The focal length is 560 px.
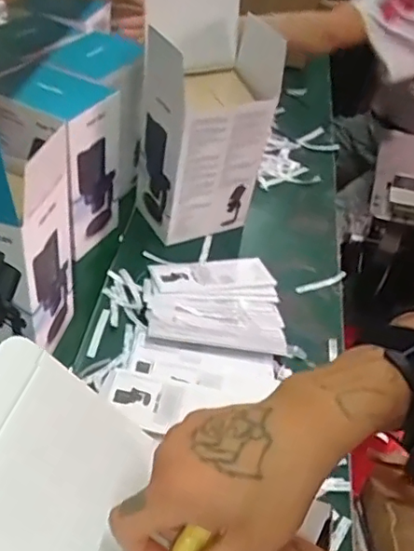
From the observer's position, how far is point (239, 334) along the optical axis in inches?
29.25

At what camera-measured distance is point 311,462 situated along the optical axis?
0.958 ft

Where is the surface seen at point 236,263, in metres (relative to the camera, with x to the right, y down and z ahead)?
(0.045, -0.017, 0.893)

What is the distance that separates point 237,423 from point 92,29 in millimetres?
830

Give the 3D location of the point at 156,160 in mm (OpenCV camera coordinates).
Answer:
(-77, -170, 849)

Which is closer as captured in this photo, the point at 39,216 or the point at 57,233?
the point at 39,216

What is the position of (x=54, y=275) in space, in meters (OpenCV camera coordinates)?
(-0.184, -0.001, 0.667)

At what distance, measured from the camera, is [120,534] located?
0.968 feet

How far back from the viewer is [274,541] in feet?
0.933

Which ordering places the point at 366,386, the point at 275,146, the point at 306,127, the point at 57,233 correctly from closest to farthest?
the point at 366,386 → the point at 57,233 → the point at 275,146 → the point at 306,127

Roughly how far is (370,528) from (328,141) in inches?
30.27

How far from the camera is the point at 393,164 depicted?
1.316 m

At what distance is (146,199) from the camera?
933 mm

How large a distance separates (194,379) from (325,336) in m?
0.217

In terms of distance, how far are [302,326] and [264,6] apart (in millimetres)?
1165

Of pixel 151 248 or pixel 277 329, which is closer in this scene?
pixel 277 329

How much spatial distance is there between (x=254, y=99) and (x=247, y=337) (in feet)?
1.161

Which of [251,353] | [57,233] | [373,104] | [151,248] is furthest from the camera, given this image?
[373,104]

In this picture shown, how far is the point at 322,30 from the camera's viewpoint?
3.956 feet

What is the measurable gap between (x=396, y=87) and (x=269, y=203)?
550mm

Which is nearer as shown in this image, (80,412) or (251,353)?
(80,412)

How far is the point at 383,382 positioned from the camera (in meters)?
0.312

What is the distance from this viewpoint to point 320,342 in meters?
0.795
